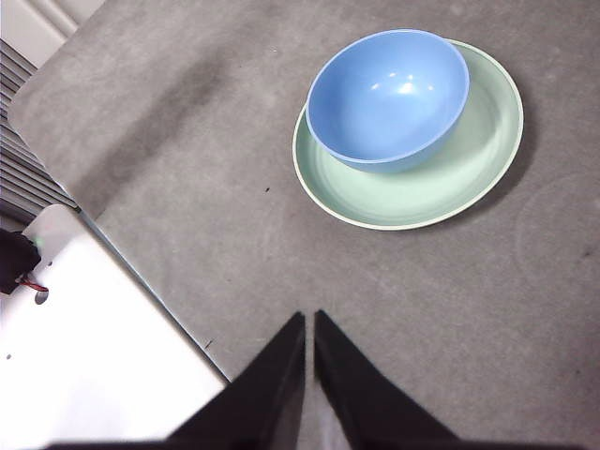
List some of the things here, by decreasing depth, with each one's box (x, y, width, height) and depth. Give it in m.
1. blue bowl: [307, 29, 163, 143], 0.407 m
2. light green plate: [293, 41, 230, 189], 0.368 m

